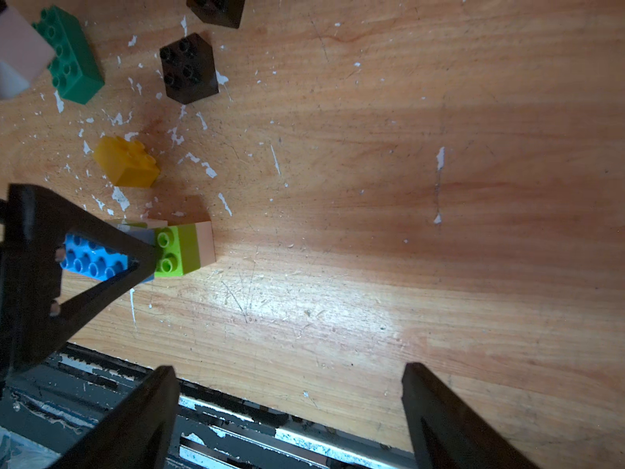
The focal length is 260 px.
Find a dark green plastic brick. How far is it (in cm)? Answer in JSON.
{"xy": [74, 70], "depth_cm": 21.7}
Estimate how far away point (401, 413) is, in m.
0.175
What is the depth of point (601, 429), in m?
0.143
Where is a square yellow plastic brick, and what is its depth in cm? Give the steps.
Pixel: (129, 167)
Edge pixels: (107, 176), (144, 147)
Size in the image = sqrt((144 - 107)^2 + (176 - 147)^2) = 47 px
Actual size ≈ 3.5 cm
Depth = focal length * actual size / size in the image = 260 * 3.5 / 47 = 19.4 cm
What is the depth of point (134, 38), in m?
0.218
